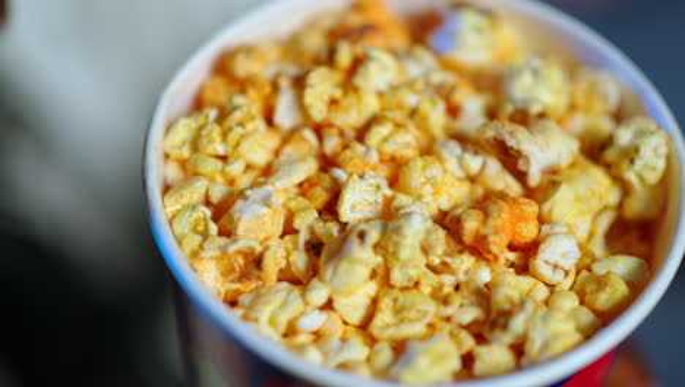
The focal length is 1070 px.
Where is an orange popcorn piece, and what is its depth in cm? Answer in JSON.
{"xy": [499, 225], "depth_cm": 30.9}
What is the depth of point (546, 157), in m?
0.34
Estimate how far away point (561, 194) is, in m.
0.33
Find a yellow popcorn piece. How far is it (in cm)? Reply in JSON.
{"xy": [638, 164], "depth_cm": 33.2}
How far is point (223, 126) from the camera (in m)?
0.34
